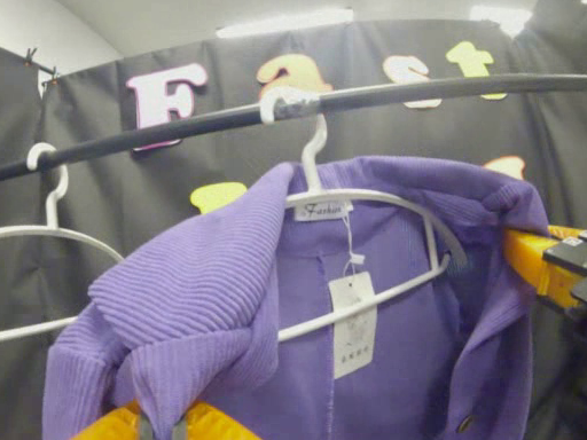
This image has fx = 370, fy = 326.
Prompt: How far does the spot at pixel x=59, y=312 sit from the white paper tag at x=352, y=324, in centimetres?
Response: 100 cm

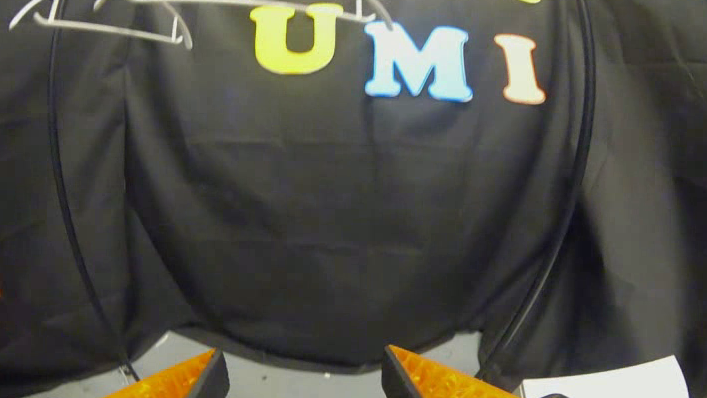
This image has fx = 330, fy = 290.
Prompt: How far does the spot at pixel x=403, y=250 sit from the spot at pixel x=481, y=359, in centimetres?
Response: 71 cm

